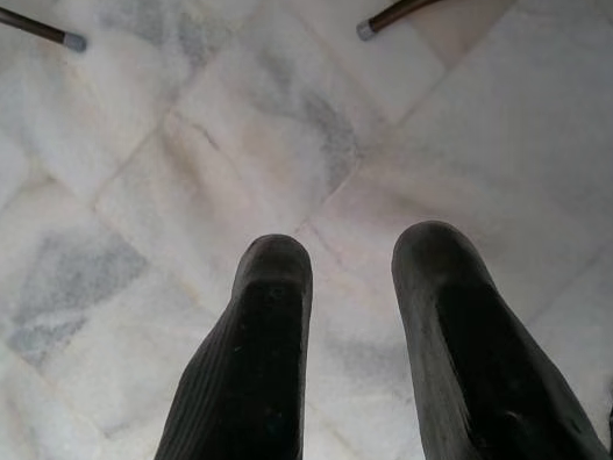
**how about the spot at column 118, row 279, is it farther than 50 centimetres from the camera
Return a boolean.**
True

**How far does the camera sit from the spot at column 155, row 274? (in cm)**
68.3 centimetres

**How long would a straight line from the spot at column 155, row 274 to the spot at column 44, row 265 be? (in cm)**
17.7 centimetres

